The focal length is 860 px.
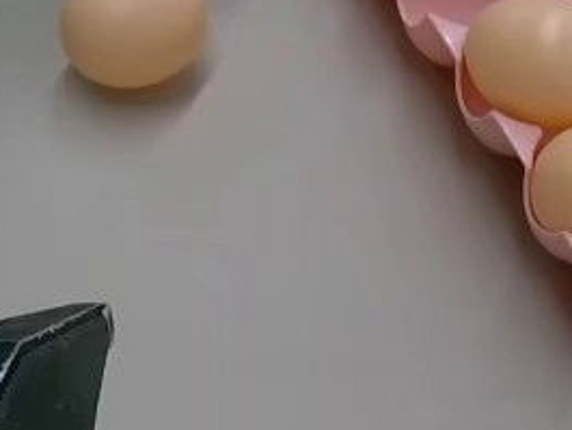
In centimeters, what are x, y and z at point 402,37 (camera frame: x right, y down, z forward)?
(4.4, -6.6, 32.6)

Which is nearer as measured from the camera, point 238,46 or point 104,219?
point 104,219

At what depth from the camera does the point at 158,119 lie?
11.10 inches

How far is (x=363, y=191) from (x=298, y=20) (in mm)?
79

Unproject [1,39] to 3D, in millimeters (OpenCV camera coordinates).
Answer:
(-94, -58, 293)

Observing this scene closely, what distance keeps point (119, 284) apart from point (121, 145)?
2.01 inches

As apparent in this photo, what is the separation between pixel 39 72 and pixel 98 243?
0.230ft

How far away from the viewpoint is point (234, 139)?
282 mm

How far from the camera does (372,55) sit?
317 mm

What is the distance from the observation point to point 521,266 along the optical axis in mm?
272

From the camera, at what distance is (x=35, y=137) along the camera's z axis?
27.0 centimetres

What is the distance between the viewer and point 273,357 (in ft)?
0.770

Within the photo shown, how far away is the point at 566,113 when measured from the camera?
0.259 meters

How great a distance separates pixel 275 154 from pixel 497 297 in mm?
84

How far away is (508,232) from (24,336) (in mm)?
224

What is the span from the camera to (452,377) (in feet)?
0.792

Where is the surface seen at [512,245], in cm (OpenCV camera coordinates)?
(7.4, 1.0, 27.7)

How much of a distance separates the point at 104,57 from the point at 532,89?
0.129m

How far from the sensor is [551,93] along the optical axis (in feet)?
0.844
